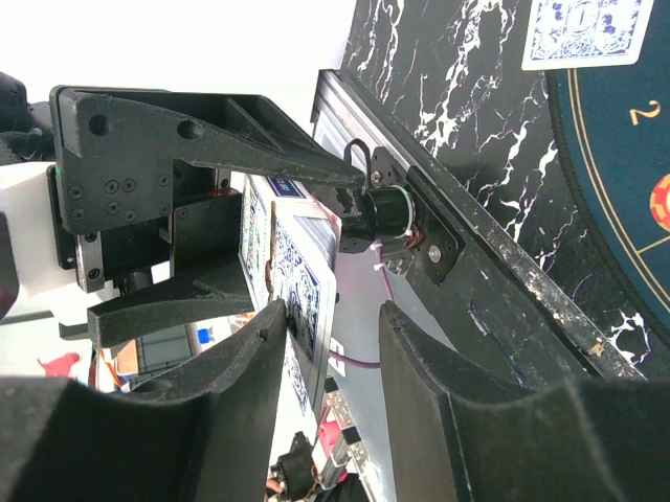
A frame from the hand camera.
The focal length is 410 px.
Question: Based on this photo, what's the distance between pixel (496, 158) and pixel (420, 448)?
1. 24 inches
2. 14 inches
3. 8 inches
Answer: 2.

Question: Say how far pixel (652, 254) is from pixel (117, 301).
1. 26 inches
2. 3 inches
3. 6 inches
4. 13 inches
Answer: 4.

Question: How much farther than pixel (252, 96) is pixel (652, 254) from the camera?
1. 2 inches
2. 4 inches
Answer: 1.

Question: Depth check: which is nearer the camera, pixel (420, 448) or pixel (397, 114)?
1. pixel (420, 448)
2. pixel (397, 114)
Answer: 1.

Question: I'm trying to figure out if pixel (320, 236) or pixel (496, 158) is closer to the camera. Which?
1. pixel (496, 158)
2. pixel (320, 236)
Answer: 2.

Question: What depth would a depth sensor at the camera report for pixel (117, 301)?
1. 8 inches
2. 12 inches
Answer: 1.

Question: How far is pixel (252, 96) to pixel (397, 114)?
1. 78 inches
2. 43 inches
3. 24 inches
4. 13 inches
Answer: 4.

